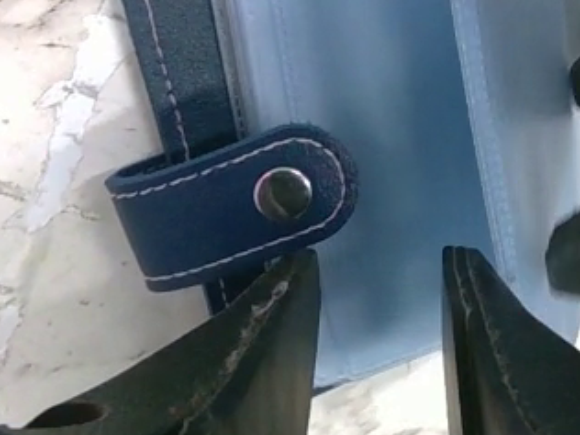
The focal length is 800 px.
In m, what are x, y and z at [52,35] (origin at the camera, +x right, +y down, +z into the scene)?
(-0.039, -0.031, 0.141)

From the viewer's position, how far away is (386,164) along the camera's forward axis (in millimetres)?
160

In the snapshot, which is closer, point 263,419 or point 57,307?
point 263,419

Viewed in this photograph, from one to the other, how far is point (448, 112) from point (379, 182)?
0.020 m

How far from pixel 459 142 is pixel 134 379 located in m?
0.093

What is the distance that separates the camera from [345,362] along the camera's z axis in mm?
177

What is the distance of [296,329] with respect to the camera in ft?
0.391

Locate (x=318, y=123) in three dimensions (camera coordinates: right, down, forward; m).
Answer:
(0.006, -0.018, 0.153)

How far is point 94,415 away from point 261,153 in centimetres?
7.2

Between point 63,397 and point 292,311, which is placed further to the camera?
point 63,397

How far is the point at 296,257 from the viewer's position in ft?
0.447

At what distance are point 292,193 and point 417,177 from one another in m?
0.032

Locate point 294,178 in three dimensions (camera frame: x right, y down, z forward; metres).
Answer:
(0.001, -0.007, 0.143)

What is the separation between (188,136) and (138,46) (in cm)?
1.8

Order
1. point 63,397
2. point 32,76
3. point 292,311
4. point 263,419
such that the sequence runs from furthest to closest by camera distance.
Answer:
point 63,397 → point 32,76 → point 292,311 → point 263,419

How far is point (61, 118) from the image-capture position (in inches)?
5.75

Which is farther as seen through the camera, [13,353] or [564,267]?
[13,353]

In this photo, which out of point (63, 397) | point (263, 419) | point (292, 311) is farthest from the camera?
point (63, 397)

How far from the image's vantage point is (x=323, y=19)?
0.147 metres

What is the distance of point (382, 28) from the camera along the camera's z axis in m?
0.151

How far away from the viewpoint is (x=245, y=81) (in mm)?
148

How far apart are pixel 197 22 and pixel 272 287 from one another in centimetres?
5.2

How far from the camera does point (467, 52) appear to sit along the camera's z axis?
145 millimetres
